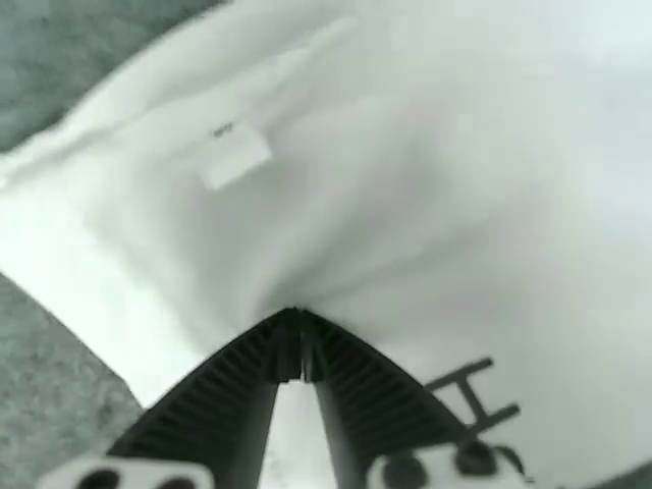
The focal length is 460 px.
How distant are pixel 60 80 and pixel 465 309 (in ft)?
0.406

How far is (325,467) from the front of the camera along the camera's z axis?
0.152 meters

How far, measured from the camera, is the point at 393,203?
0.428 feet

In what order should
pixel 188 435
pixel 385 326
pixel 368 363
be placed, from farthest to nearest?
pixel 385 326 > pixel 368 363 > pixel 188 435

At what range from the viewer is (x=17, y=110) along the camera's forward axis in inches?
4.49

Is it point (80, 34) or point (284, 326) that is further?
point (284, 326)

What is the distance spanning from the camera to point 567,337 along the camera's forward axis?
137mm

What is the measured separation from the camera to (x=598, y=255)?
0.131 metres

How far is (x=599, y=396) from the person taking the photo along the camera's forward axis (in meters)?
0.140

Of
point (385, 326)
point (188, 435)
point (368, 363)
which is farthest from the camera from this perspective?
point (385, 326)

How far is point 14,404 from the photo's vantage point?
137 mm

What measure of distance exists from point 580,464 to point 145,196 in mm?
156

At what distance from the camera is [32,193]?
132 millimetres

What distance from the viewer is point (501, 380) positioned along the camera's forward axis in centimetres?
14.1

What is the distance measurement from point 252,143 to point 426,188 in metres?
0.050

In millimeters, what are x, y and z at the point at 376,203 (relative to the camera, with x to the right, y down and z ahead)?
(15, -12, 131)

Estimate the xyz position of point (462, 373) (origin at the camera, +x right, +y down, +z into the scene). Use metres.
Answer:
(0.042, 0.039, 0.142)

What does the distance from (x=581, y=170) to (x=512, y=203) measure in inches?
0.76

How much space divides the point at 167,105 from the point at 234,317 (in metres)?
0.064

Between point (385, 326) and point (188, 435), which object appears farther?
point (385, 326)

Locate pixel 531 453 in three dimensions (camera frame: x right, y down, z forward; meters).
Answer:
(0.065, 0.065, 0.145)

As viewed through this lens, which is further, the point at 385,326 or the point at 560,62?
the point at 385,326
